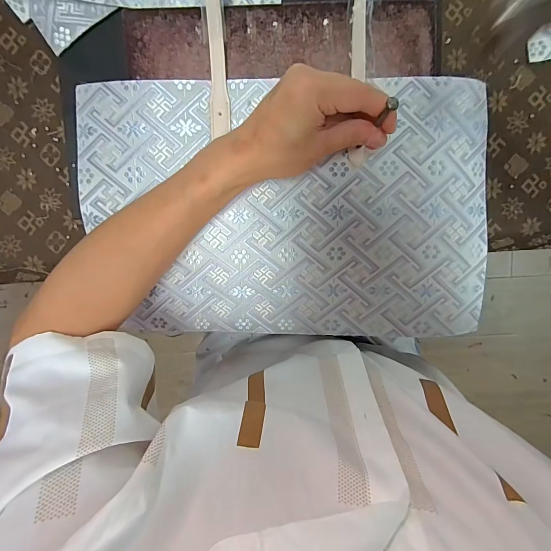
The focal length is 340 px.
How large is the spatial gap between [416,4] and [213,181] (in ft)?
0.868

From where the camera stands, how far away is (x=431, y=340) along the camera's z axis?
1.201 metres

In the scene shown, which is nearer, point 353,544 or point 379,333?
point 353,544

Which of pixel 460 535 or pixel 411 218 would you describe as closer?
pixel 460 535

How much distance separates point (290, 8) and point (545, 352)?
136.6 centimetres

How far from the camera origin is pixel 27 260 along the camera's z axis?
37.3 cm

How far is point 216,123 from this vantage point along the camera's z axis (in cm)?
32.9

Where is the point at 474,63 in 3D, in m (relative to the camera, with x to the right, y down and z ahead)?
(0.216, -0.229, 0.366)

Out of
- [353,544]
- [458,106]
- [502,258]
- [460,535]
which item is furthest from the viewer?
[502,258]

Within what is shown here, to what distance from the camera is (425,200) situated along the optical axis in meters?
0.345

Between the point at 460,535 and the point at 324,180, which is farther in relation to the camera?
the point at 324,180

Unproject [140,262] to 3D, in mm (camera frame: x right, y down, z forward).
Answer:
(-115, -11, 289)

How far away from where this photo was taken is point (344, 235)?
35.0 centimetres

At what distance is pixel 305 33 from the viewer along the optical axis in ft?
1.069

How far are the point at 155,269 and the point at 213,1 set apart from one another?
24.3 cm

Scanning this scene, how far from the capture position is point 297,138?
0.263 metres

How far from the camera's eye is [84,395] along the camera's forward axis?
253mm

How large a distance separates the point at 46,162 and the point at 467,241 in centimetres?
45.8

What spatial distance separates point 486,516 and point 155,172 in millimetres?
376

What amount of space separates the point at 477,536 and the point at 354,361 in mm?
162

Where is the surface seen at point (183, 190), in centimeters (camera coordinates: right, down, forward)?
(-7.7, -7.1, 28.3)

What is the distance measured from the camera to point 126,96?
1.064 feet

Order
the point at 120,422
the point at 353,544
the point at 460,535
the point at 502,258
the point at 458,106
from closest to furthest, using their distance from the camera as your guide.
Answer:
1. the point at 353,544
2. the point at 460,535
3. the point at 120,422
4. the point at 458,106
5. the point at 502,258
